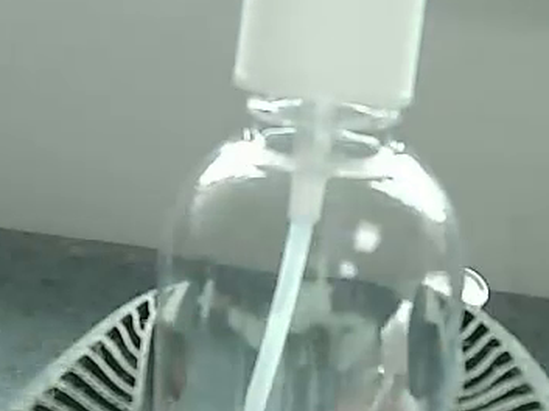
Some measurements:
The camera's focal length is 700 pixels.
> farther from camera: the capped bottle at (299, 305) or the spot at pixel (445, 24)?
the spot at pixel (445, 24)
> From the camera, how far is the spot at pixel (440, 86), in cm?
around 46.3 cm
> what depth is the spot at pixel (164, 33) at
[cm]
around 44.5 cm
